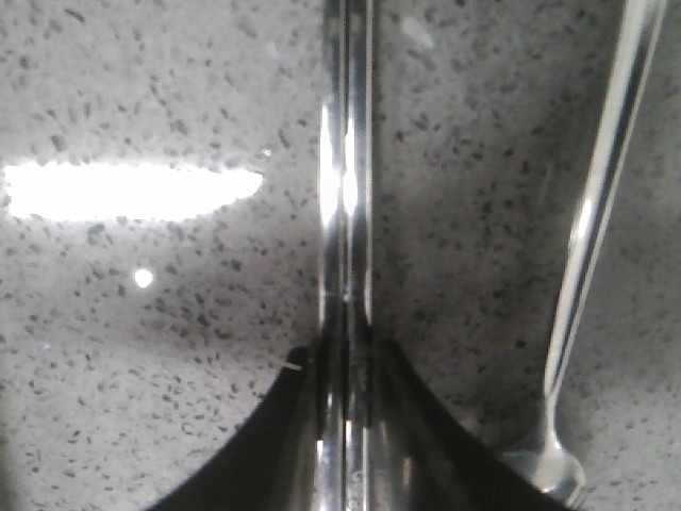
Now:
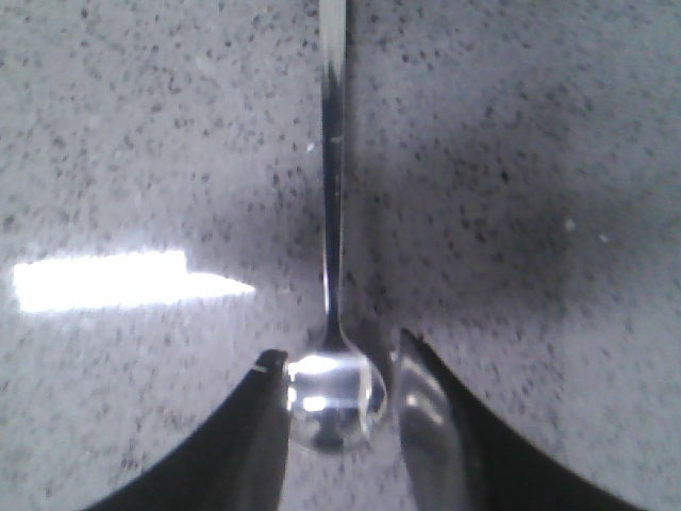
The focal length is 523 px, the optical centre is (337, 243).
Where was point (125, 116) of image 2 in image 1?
[284, 97]
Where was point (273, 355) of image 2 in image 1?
on the gripper
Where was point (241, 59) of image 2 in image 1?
[474, 25]
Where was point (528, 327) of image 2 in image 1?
out of view
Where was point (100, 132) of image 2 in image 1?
[245, 117]
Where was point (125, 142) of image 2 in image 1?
[279, 135]
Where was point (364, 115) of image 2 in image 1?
[636, 130]
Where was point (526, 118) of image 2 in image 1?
out of view
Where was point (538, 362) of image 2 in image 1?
out of view
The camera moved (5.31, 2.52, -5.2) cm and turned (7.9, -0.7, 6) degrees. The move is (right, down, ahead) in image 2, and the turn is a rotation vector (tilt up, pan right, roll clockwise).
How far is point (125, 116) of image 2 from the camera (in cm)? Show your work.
Match in image 1: (284, 97)
Lens distortion: small
Without the rotation = (284, 97) rotated by (-7.9, 0.7, -6) degrees = (281, 178)
Parallax in x = 281 - 125 = 156 px
Pixels from centre = 281 - 337 = -56 px
Depth = (focal length * move right - pixels from centre * move ahead) / parallax = (523 * 5.31 - (-56) * (-5.2)) / 156 = (2777.13 - 291.2) / 156 = 2485.93 / 156 = 15.9 cm
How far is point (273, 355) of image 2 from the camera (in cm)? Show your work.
Match in image 1: it moves with the camera, so can't triangulate
Depth: about 10.9 cm
